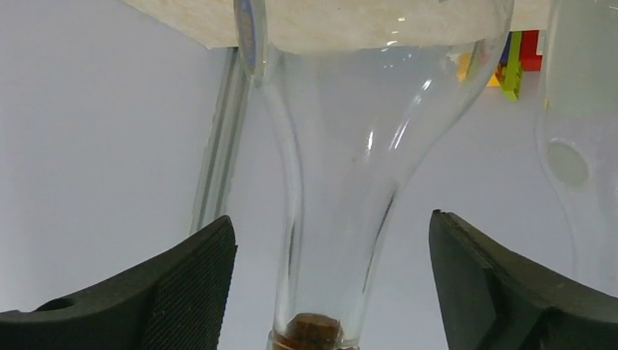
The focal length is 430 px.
Measured from the camera, the point at (193, 197) is sixty-two centimetres away.
Seen from the camera, the point at (124, 338) lies at a depth of seven centimetres.
The point at (113, 342) lies at roughly seven centimetres from the camera.
The point at (97, 99) is at a depth of fifty centimetres.
From the look of it, the point at (439, 182) is forty-six centimetres from the camera.
Taking the point at (572, 343) as the reference, the point at (155, 50) is farther away by forty-nine centimetres.
The distance of the point at (124, 338) from the point at (193, 197) is about fifty-seven centimetres.
